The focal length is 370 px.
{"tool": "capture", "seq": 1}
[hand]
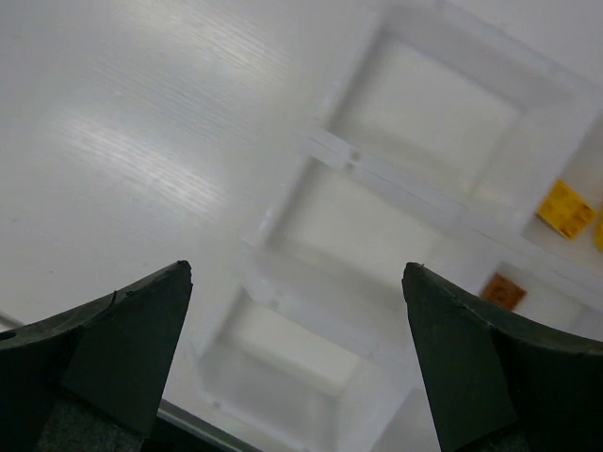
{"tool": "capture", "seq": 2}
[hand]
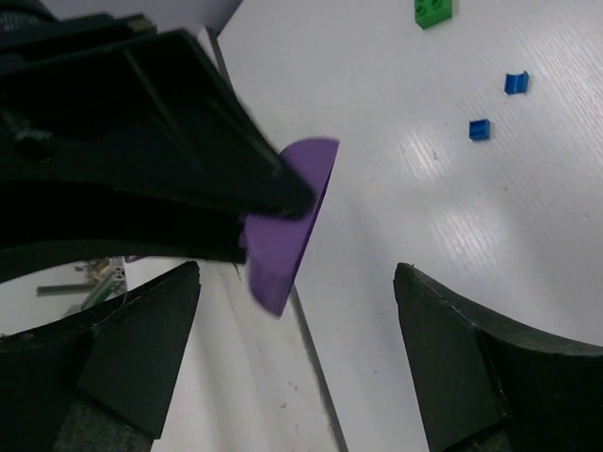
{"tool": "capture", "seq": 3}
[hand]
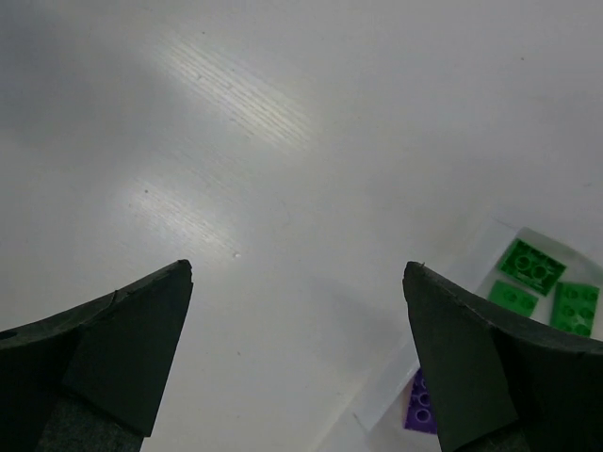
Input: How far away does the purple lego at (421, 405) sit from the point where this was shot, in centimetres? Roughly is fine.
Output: 33 cm
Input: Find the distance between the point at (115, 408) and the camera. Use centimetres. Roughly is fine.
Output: 9 cm
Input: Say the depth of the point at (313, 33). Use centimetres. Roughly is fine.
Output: 33 cm
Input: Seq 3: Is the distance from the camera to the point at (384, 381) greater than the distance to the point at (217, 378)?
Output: no
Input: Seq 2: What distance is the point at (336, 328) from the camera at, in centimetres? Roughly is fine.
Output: 44 cm
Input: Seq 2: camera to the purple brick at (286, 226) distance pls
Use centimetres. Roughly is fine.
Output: 12 cm
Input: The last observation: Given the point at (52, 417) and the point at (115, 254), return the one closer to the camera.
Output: the point at (52, 417)
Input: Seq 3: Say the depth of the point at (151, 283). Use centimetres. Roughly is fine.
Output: 12 cm
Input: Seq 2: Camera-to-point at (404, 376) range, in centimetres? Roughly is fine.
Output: 38 cm
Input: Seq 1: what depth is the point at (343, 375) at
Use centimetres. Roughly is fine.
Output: 39 cm
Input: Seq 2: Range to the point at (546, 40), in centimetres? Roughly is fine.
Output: 31 cm
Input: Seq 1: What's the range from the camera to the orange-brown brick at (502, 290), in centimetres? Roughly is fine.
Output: 34 cm
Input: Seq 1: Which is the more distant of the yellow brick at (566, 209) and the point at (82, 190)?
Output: the point at (82, 190)
